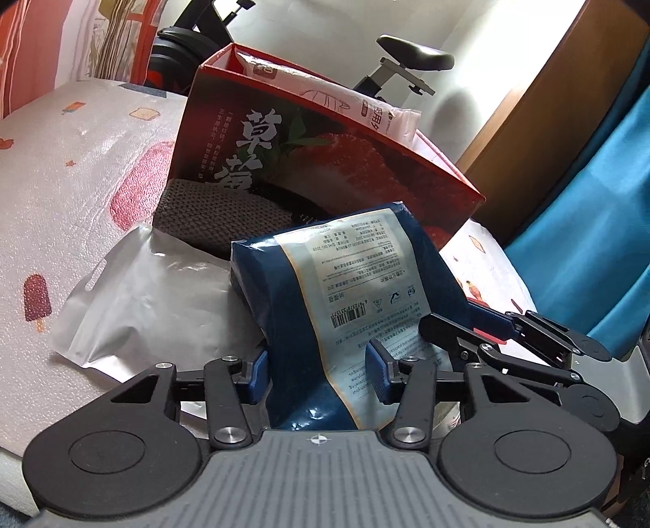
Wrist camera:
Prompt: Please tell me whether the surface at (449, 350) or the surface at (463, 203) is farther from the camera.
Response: surface at (463, 203)

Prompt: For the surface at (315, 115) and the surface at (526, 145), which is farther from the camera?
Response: surface at (526, 145)

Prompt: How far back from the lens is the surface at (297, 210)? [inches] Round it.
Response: 9

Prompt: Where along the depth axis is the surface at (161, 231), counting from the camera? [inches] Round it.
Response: 7

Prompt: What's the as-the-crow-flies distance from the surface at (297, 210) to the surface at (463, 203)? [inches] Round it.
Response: 7

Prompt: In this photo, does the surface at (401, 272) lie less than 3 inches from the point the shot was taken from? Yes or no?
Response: No.

